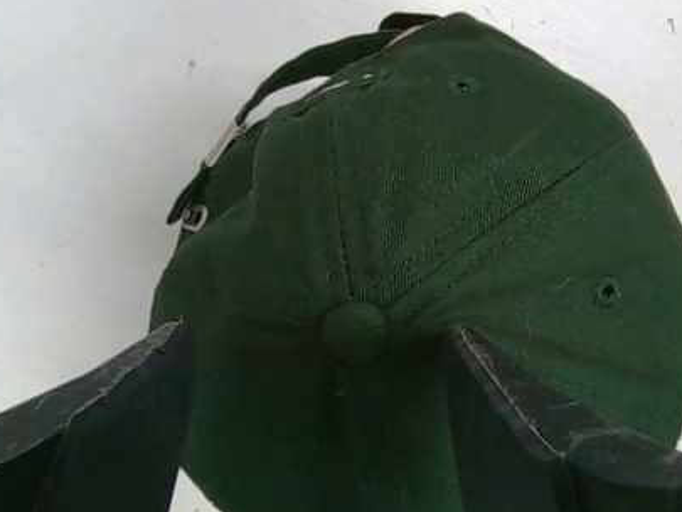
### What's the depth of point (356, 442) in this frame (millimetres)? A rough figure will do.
approximately 168 mm

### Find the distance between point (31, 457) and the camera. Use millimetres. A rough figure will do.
approximately 76 mm

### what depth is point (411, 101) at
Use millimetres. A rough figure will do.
approximately 174 mm

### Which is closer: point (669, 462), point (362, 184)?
point (669, 462)

